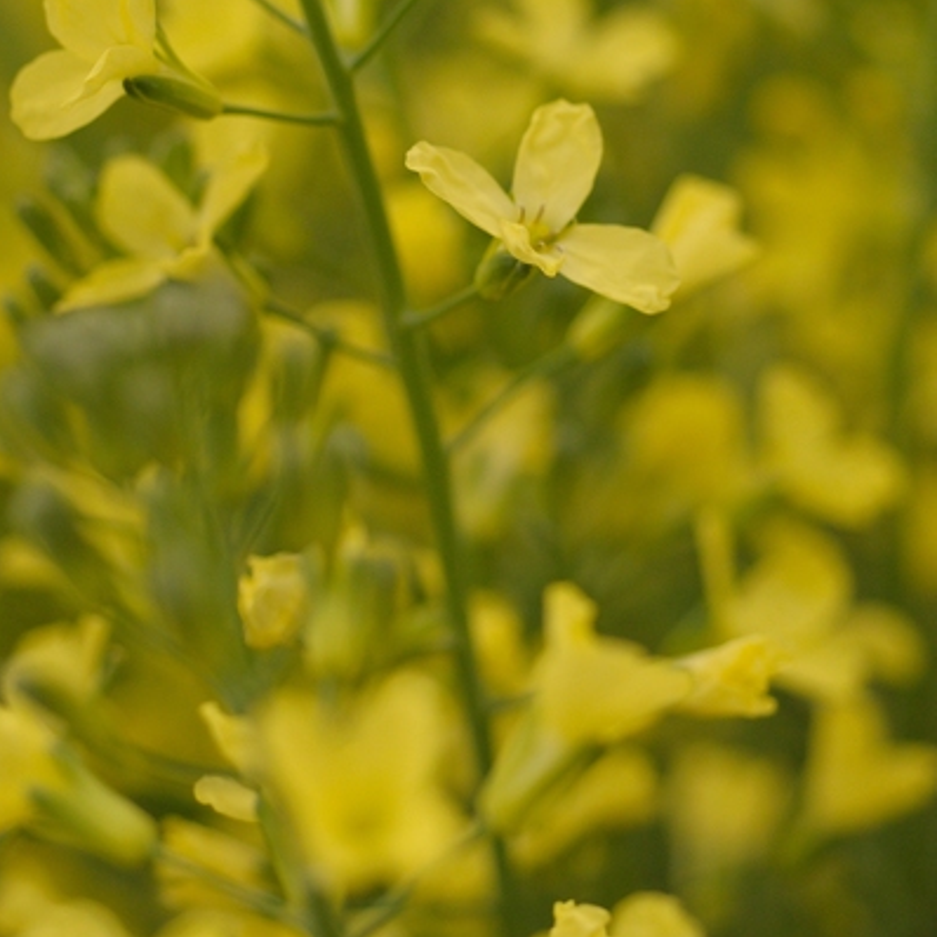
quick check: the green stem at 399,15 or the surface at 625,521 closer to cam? the green stem at 399,15
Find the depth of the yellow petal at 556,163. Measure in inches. 7.0 inches
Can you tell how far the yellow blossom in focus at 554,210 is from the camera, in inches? 7.0 inches
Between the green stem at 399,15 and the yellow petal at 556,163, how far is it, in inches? 0.6 inches
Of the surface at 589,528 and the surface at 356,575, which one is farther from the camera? the surface at 589,528
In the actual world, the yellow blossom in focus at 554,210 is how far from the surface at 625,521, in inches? 2.4 inches
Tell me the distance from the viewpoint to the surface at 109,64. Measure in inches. 6.7 inches
